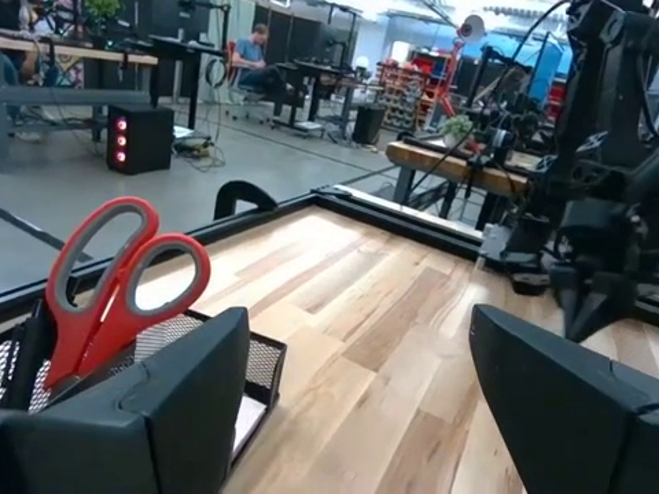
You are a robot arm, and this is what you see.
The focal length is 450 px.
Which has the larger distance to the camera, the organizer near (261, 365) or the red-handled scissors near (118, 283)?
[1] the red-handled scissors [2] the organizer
2

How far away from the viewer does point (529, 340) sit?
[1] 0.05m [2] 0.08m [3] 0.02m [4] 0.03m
2

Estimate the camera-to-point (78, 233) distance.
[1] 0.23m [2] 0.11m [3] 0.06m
1

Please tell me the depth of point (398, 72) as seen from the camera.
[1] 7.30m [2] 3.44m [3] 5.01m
3

